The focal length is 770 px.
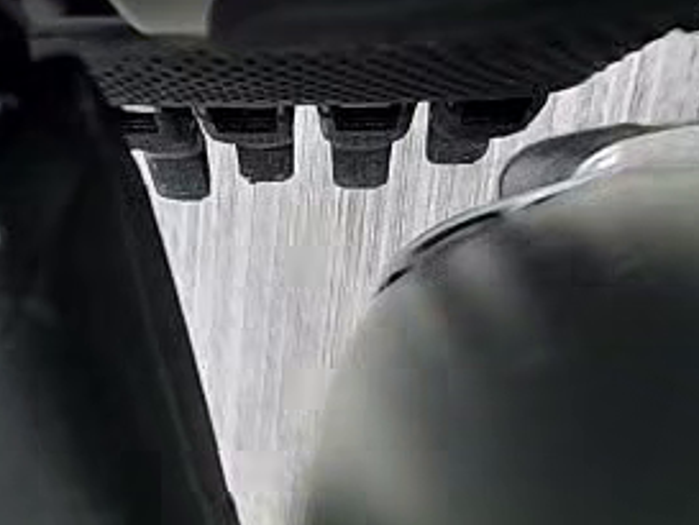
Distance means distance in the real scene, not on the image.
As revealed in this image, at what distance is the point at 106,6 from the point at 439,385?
7.3 cm

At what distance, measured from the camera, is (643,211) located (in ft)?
0.44

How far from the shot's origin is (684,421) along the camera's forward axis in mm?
93

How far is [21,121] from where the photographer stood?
0.05 meters

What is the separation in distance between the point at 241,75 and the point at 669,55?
60.5 centimetres

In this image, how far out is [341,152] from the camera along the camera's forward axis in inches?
5.41

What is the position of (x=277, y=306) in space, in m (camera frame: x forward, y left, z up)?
(0.710, 0.067, -0.041)

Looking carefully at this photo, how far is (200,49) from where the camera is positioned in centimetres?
6.7

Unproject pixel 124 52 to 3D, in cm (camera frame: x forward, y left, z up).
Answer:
(6.8, 2.0, 1.8)

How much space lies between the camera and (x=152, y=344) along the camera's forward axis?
6.3cm

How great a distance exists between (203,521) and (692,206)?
9.7 centimetres

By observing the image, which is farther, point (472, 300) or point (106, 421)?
point (472, 300)

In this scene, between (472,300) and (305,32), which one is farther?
(472,300)

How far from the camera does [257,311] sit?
0.72 m

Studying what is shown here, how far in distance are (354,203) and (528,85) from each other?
1.932ft

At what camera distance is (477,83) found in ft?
0.28

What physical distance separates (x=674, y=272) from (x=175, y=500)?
82 mm

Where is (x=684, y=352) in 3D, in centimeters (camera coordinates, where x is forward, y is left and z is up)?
(10.2, -4.3, -1.2)

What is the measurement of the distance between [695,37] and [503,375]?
578 mm

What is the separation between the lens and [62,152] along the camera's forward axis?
0.183 ft
